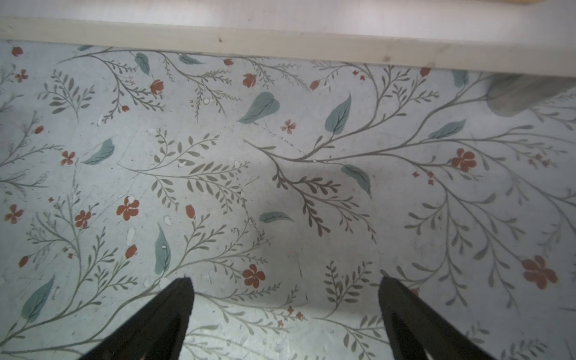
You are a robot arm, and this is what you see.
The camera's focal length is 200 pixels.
**Range to the surface at (317,69), in cm? No need to be exact. Tell me briefly.**
16 cm from the camera.

**Is it the surface at (330,75) or the surface at (292,317) that's farther from the camera? Answer in a sentence.**
The more distant is the surface at (330,75).

**How far from the camera would you say the surface at (439,207) is, in cm? No need to be exact. Tell me briefly.**
14 cm or so.

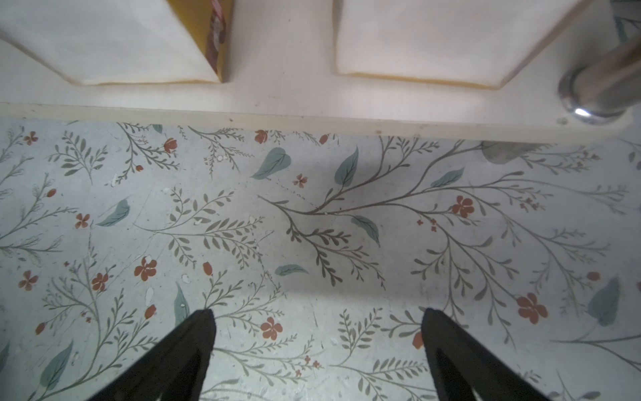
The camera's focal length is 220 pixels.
**Range to the surface at (544,364), in cm? No need to be exact. Tell me briefly.**
15 cm from the camera.

**Is it the surface at (431,103) or the surface at (529,164) that's farther from the camera? Answer in a sentence.**
The more distant is the surface at (529,164).

**How far from the camera would you say the surface at (258,312) is, in cm? No need to be exact. Tell me briefly.**
16 cm or so.

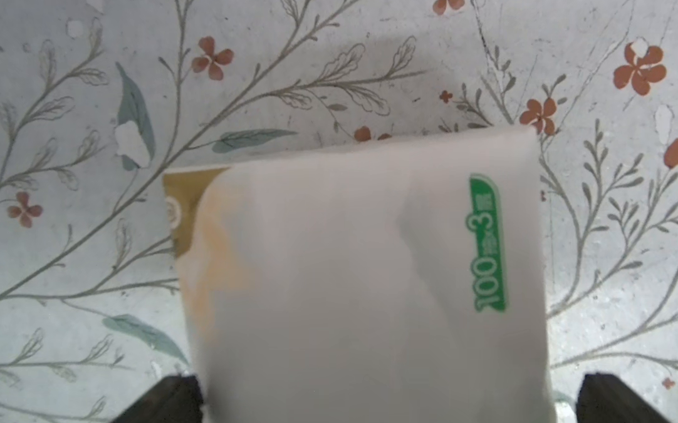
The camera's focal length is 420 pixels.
**Range to the surface at (138,54), in cm? No need to be exact. Tell me briefly.**
15 cm from the camera.

**Is it the surface at (498,343) or the surface at (150,75) that's farther from the camera? Answer in a sentence.**
The more distant is the surface at (150,75).

**How far from the camera would you say the surface at (534,89) is, in cm? No need to be exact. Tell me briefly.**
13 cm or so.

